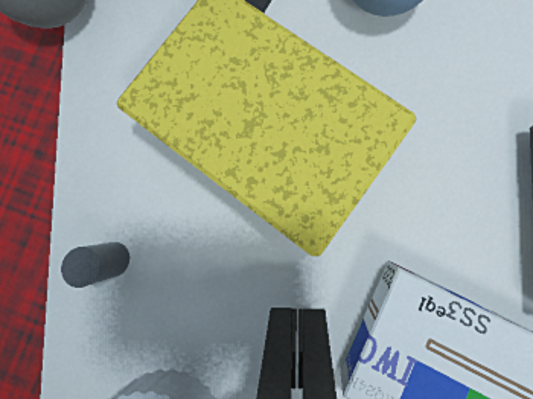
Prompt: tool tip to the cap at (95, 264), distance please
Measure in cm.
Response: 7.8 cm

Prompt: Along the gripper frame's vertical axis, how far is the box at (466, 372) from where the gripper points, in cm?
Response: down by 0.5 cm

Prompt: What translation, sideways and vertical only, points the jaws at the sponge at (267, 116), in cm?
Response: left by 1.1 cm and up by 6.9 cm

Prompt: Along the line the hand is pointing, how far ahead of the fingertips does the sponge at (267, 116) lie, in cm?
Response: 3.0 cm

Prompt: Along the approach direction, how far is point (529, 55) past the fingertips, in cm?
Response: 6.9 cm

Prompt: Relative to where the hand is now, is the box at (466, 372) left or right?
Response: right

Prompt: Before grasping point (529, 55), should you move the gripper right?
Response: yes

